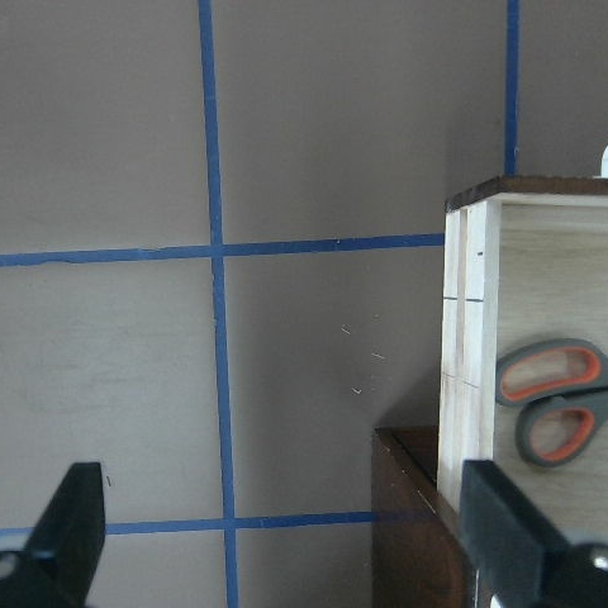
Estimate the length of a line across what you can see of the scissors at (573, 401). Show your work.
Physical span ≈ 7.0 cm
Opposite edges: (547, 341), (589, 438)
Span in pixels = √((589 - 547)² + (438 - 341)²) = 106 px
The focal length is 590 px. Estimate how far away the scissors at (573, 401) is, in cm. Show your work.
Distance from the camera = focal length × physical span / span in pixels = 590 × 7.0 / 106 = 39.0 cm
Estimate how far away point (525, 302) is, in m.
0.375
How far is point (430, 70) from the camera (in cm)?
47.3
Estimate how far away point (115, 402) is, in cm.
49.2
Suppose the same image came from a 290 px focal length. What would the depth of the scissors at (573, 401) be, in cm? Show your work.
Distance from the camera = focal length × physical span / span in pixels = 290 × 7.0 / 106 = 19.2 cm
